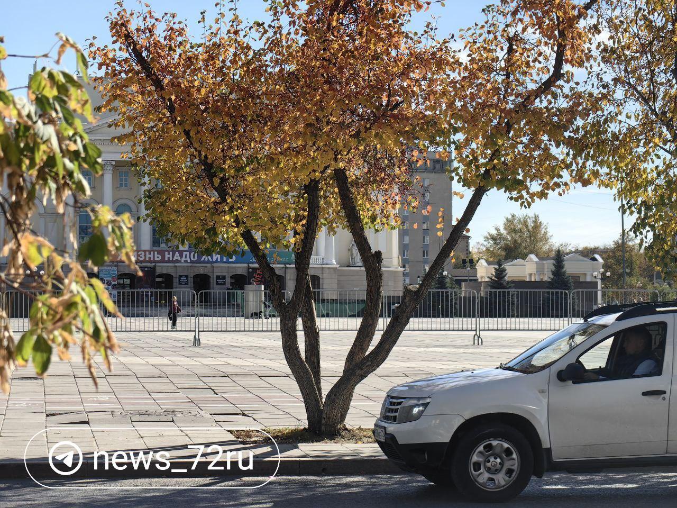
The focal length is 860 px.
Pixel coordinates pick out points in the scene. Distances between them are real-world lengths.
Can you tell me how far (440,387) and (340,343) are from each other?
18.5 metres

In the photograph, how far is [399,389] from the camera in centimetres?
780

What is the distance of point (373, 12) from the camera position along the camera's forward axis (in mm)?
9320

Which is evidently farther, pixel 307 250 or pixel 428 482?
pixel 307 250

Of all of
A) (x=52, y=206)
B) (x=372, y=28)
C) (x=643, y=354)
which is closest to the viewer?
(x=643, y=354)

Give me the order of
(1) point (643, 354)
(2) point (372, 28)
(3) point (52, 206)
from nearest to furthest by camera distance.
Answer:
(1) point (643, 354) → (2) point (372, 28) → (3) point (52, 206)

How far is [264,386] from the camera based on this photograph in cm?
1494

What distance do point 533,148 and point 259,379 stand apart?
8.25 meters

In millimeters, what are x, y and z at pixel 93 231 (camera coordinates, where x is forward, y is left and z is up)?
(3066, 875, 80)

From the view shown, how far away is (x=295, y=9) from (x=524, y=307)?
2074 centimetres

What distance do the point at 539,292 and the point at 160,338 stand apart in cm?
1241

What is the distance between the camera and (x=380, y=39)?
31.2 feet

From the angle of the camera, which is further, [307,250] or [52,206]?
[52,206]

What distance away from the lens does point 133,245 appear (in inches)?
126

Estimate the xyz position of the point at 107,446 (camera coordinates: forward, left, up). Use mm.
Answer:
(9062, 2440, -2032)

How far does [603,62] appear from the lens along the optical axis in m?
12.1

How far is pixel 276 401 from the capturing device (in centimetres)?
1303

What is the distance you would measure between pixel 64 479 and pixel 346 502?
2.77 metres

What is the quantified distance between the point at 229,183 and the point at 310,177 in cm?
162

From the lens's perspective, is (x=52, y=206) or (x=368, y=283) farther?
(x=52, y=206)

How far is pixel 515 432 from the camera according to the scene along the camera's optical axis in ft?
23.4

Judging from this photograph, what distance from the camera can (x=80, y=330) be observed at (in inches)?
119

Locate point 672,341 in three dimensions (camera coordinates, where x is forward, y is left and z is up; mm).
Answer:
(7496, -2920, -761)
